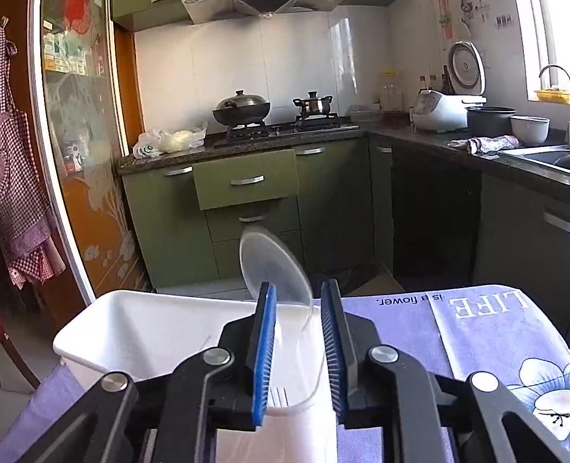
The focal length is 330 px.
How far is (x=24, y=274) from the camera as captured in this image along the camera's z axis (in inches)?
41.61

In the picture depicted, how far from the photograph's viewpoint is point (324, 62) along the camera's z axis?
197.4 cm

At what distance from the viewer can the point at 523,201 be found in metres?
0.63

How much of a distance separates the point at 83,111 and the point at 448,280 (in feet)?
5.41

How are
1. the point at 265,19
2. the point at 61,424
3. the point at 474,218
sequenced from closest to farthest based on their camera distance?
the point at 61,424 < the point at 474,218 < the point at 265,19

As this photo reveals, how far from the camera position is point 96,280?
120.1cm

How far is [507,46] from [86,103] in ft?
6.35

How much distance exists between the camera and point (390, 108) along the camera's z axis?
2.04m

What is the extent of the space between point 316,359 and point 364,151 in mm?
1615

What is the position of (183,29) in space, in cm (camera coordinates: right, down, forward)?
(-67.1, -129.3, 177.2)

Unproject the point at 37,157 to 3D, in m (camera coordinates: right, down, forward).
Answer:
(-0.882, -0.245, 0.909)

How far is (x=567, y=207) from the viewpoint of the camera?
0.49m

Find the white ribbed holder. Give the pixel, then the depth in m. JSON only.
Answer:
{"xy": [168, 337], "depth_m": 0.179}

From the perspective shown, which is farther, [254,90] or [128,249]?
[254,90]

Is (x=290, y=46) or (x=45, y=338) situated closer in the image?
(x=45, y=338)

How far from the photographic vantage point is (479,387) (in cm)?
6.2

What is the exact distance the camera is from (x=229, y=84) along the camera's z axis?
76.26 inches

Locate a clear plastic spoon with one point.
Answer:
[273, 273]

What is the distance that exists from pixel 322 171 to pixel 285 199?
0.23m
